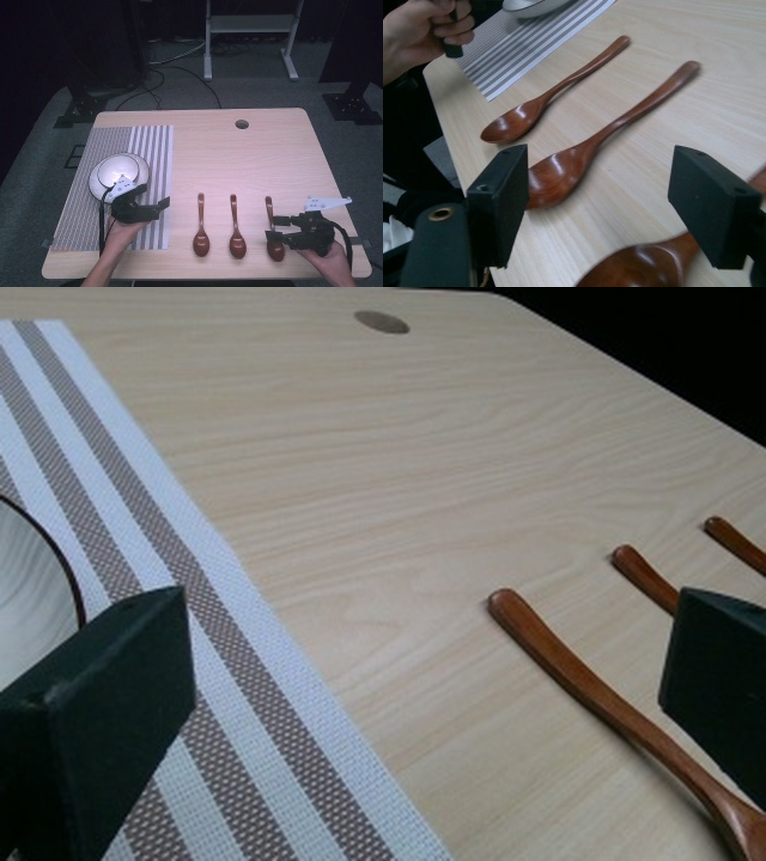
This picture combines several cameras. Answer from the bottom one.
Operator: distance camera the point at (332, 837)
Robot: It's roughly 14.8 centimetres from the lens.
Operator: Is the placemat at (166, 562) less than 41 centimetres out from the lens? Answer yes or no.
Robot: yes
Operator: How far does the camera sit from the point at (391, 665)?
Robot: The depth is 19.6 centimetres.
Operator: Is the point at (310, 731) or is the point at (239, 612) the farther one from the camera?
Robot: Farther: the point at (239, 612)
Operator: How far back from the lens is the point at (644, 656)?
Robot: Roughly 23.6 centimetres.
Operator: So how far away from us is the point at (216, 729) in this picture?
Robot: It's 16.2 centimetres away.
Operator: What distance separates the point at (289, 499) from the camera?
Robot: Somewhere near 25.1 centimetres.
Operator: Between the placemat at (166, 562) and the point at (332, 837), how far is it?
Robot: Roughly 11.8 centimetres in a straight line.
